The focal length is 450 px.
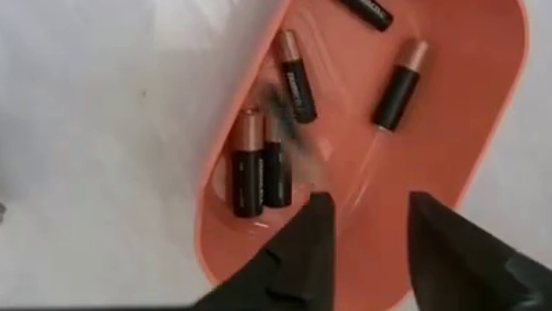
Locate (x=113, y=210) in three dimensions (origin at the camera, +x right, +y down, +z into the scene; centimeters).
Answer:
(-7.0, 2.4, 20.8)

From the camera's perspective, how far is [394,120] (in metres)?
0.223

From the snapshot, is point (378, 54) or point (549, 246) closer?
point (378, 54)

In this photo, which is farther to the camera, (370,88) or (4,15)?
(370,88)

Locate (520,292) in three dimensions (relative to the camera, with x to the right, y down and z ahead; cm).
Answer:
(3.4, 1.9, 6.0)

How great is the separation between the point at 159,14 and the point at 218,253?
101mm

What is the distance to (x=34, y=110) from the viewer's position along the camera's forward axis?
18.9 cm

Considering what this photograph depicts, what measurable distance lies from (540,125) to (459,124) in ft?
0.385

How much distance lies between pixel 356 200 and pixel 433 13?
0.102 m

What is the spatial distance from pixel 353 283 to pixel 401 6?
0.445 feet

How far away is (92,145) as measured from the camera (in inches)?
7.83

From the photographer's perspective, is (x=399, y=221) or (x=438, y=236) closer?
(x=438, y=236)

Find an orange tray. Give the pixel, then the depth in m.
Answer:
[359,133], 0.230 m

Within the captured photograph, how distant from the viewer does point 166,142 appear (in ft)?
0.682

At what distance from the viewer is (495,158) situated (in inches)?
10.67

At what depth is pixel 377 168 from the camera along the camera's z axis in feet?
0.758

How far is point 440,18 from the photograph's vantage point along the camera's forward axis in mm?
212

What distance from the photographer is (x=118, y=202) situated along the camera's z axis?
0.683ft
